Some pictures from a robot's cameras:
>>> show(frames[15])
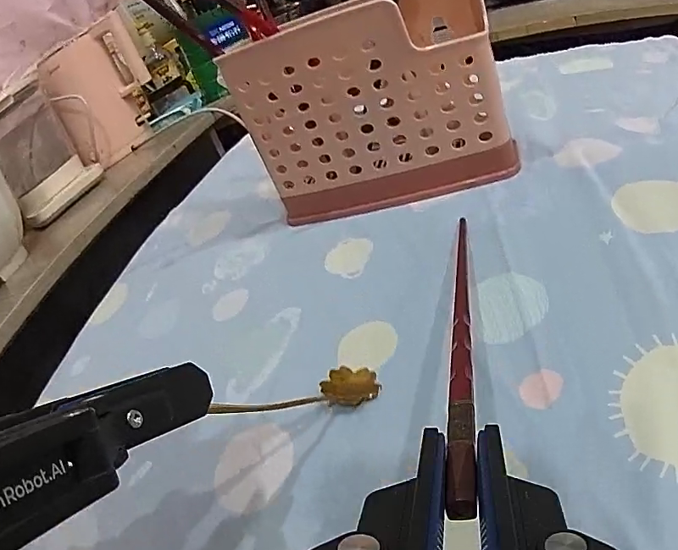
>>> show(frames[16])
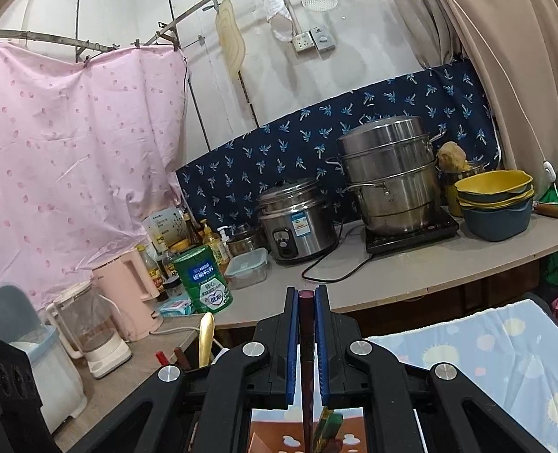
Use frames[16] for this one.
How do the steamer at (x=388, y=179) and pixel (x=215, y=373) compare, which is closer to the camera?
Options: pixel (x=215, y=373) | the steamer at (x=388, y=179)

pixel (x=215, y=373)

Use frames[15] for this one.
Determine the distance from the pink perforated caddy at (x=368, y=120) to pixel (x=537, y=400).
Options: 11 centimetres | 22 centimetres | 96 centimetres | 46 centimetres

22 centimetres

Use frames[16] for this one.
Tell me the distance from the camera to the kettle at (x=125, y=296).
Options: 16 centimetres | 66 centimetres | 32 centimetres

66 centimetres

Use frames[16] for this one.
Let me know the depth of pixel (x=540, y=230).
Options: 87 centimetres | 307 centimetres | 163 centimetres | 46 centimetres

46 centimetres

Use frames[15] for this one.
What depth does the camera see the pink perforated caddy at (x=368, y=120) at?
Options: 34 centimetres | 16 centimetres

34 centimetres

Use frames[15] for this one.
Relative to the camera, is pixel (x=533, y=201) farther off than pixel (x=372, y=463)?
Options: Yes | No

Yes

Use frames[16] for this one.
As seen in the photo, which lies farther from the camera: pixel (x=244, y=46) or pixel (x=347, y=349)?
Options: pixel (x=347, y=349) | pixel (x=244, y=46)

pixel (x=244, y=46)

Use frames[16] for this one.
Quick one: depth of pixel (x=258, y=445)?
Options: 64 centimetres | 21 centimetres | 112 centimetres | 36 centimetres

21 centimetres

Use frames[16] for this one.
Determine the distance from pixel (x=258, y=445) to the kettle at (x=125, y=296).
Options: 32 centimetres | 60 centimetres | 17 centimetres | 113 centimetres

60 centimetres

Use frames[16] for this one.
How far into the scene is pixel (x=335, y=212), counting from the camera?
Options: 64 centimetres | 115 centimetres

115 centimetres

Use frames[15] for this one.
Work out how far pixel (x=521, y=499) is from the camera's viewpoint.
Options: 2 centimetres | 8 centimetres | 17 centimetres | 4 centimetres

8 centimetres

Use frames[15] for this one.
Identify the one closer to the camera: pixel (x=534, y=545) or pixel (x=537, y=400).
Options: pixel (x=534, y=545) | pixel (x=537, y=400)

pixel (x=534, y=545)

